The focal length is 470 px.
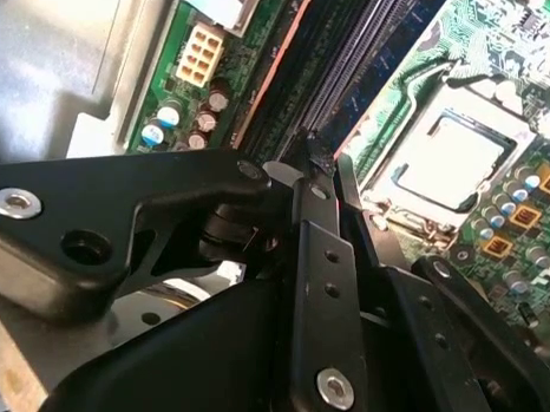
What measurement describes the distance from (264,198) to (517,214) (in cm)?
13.4

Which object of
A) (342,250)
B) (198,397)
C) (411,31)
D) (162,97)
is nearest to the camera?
(198,397)

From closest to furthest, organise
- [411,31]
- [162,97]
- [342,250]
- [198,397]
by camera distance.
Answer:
1. [198,397]
2. [342,250]
3. [411,31]
4. [162,97]

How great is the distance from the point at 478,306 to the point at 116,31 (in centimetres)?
15.7

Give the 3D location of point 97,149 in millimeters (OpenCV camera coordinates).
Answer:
(-73, -23, 194)

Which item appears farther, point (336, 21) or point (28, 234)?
point (336, 21)

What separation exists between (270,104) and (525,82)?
0.096 metres

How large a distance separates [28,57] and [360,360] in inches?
6.95

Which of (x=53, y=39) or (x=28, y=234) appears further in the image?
(x=53, y=39)

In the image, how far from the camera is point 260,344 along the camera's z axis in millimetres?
75

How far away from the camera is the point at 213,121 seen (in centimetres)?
16.7

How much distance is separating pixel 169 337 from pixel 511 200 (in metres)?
0.169

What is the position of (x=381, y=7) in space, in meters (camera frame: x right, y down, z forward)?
(0.035, -0.066, 0.151)

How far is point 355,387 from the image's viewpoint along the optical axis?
0.066 m

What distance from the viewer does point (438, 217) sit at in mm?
198

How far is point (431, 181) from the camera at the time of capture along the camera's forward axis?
188 mm

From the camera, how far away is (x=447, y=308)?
0.105m

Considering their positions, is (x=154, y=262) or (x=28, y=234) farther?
(x=154, y=262)

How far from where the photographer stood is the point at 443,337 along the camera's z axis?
0.084 meters

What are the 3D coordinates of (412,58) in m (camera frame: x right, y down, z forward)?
(0.050, -0.053, 0.164)

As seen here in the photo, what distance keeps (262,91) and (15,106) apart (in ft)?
0.365

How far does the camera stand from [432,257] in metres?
0.121

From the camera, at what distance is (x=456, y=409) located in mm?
69
